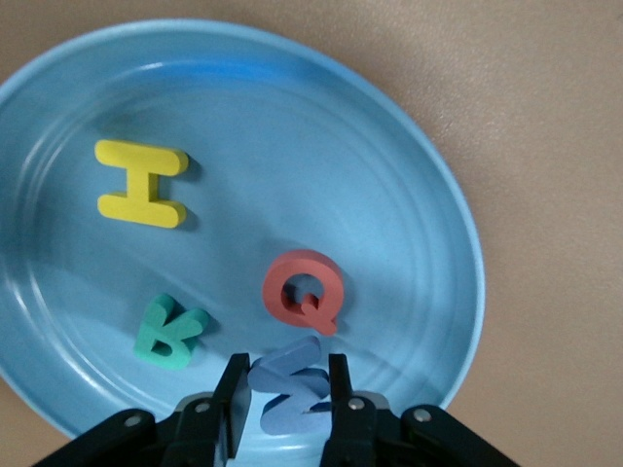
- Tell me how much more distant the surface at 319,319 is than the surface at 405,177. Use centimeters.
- ~2.2 cm.
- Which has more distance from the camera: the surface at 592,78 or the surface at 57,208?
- The surface at 57,208.
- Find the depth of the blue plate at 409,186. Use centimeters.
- ~13.2 cm.
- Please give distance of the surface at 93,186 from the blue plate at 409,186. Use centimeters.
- ~11.9 cm.
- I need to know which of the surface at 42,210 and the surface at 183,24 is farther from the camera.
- The surface at 42,210.
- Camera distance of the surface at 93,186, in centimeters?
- ~14.4 cm.
